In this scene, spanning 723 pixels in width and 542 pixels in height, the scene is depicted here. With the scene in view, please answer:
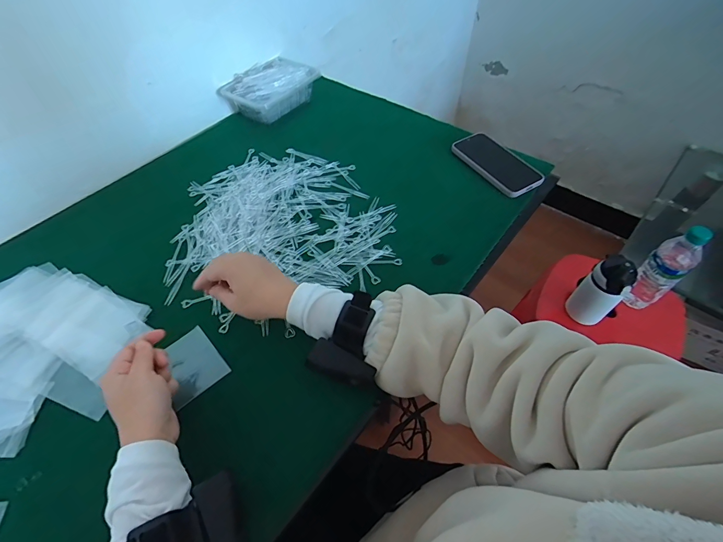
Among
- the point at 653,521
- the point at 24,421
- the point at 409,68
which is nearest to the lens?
the point at 653,521

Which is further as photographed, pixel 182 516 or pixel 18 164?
pixel 18 164

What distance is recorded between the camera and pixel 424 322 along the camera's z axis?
14.61 inches

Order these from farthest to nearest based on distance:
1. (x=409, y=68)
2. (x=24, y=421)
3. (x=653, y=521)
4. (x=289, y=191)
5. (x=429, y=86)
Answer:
(x=429, y=86), (x=409, y=68), (x=289, y=191), (x=24, y=421), (x=653, y=521)

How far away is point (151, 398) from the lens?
1.115 feet

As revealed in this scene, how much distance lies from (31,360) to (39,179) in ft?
1.328

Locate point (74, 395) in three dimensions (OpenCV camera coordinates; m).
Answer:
(-0.327, 0.142, 0.410)

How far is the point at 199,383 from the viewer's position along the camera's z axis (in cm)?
42.4

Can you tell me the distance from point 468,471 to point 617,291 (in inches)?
18.09

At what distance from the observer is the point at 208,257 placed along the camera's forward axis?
20.55 inches

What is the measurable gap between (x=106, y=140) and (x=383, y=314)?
0.669m

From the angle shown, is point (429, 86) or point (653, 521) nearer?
point (653, 521)

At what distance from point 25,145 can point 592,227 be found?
1.745 meters

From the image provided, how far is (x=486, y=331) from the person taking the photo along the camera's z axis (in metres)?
0.341

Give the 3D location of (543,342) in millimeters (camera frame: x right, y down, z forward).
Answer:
(168, 66, 332)

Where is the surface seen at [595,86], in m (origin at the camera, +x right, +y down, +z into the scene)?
(0.761, -0.599, 1.169)

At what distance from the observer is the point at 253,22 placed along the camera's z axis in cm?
72.1

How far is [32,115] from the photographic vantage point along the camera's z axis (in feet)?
2.084

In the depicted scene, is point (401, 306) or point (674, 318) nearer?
point (401, 306)

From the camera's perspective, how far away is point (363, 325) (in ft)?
1.277

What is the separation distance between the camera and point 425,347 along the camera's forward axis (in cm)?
36.0

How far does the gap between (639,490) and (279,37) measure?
0.893 meters

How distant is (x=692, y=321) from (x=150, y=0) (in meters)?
1.523
